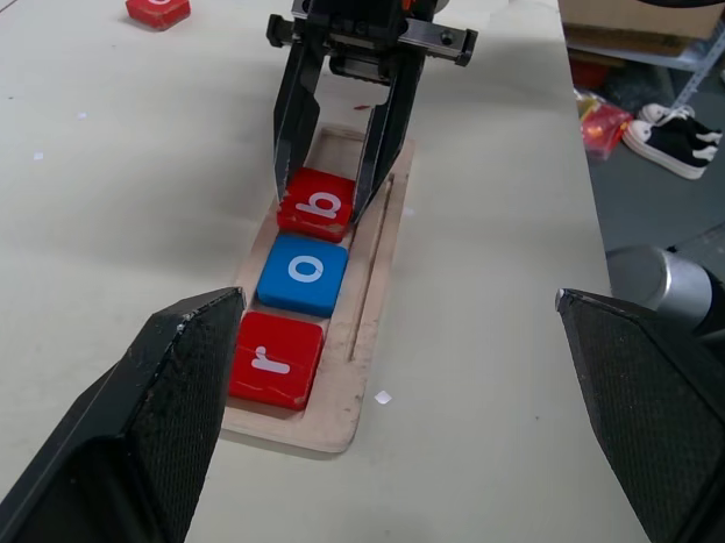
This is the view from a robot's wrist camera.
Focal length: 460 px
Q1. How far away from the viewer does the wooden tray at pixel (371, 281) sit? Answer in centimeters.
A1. 19.0 centimeters

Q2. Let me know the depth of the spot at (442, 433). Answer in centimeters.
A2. 16.0 centimeters

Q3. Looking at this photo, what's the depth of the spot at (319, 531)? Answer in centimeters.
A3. 13.7 centimeters

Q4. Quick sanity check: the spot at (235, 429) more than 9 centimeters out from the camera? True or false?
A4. True

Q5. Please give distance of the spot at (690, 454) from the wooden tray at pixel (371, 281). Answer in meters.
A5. 0.135 meters

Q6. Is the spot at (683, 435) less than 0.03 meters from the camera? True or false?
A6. False

